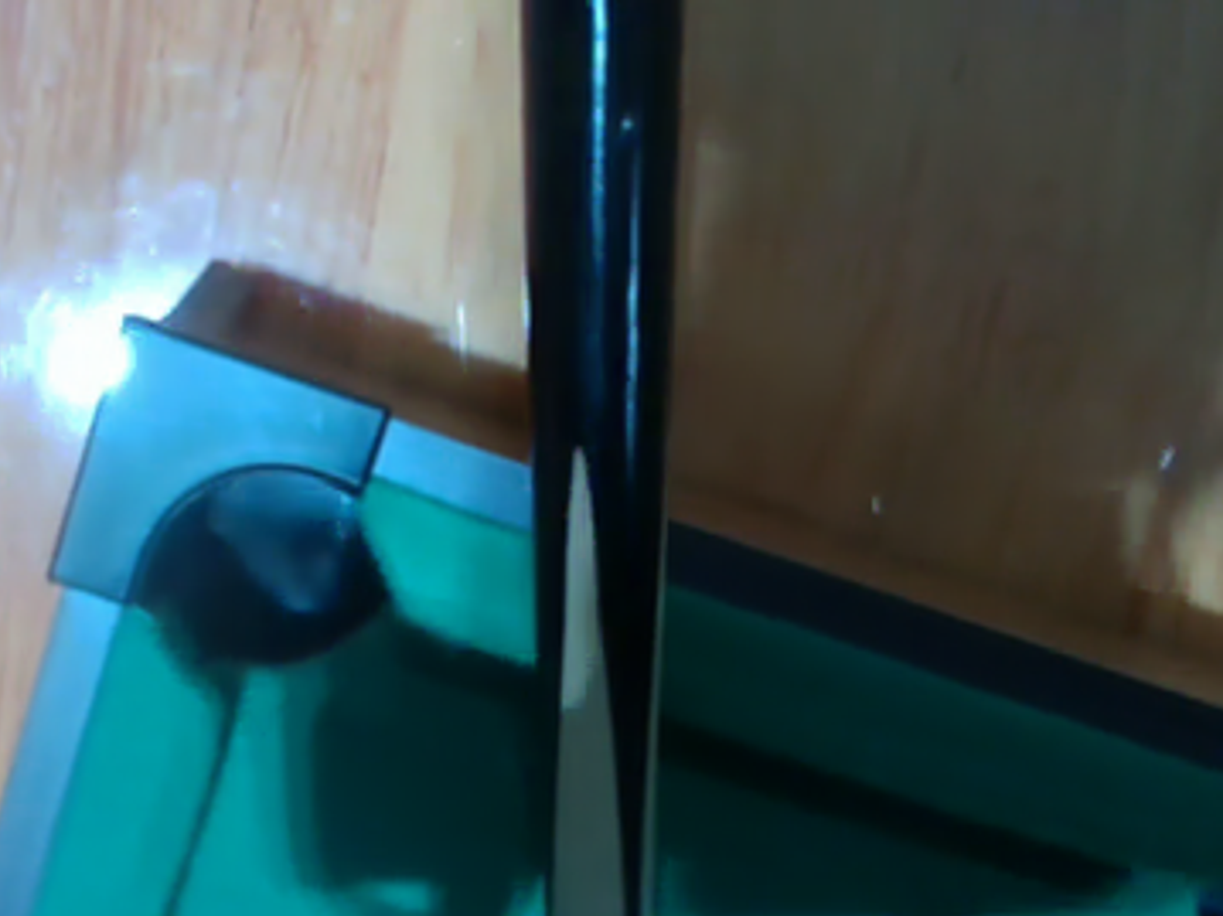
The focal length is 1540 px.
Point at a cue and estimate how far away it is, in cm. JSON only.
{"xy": [625, 107], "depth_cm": 18.5}
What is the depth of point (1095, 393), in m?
0.287
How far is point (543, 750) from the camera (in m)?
0.222
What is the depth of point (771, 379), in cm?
28.6
